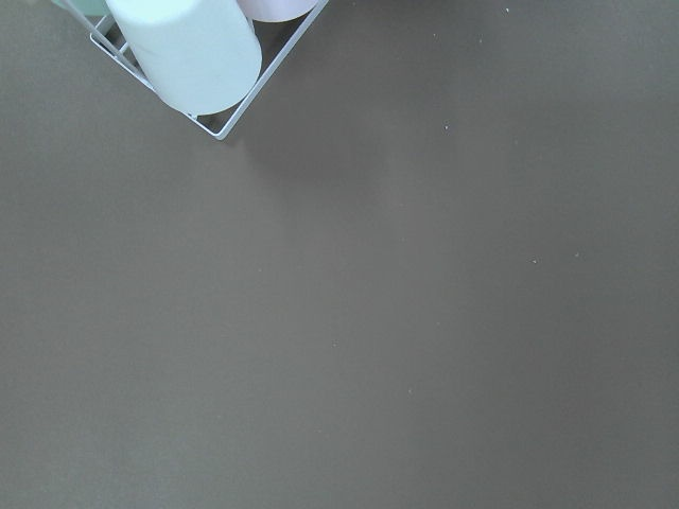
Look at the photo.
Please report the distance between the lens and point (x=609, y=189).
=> Point (x=609, y=189) sits about 410 millimeters away.
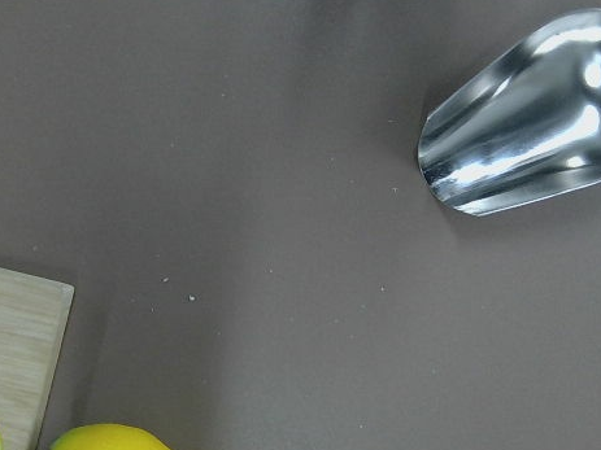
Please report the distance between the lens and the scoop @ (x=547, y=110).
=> The scoop @ (x=547, y=110) sits about 352 millimeters away.
